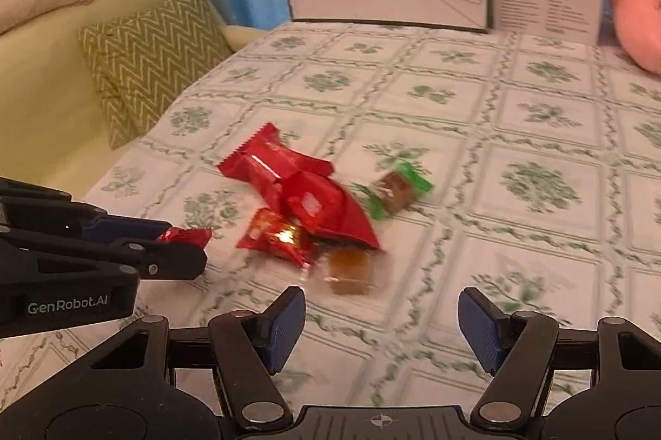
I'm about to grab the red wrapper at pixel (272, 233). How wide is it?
0.022 metres
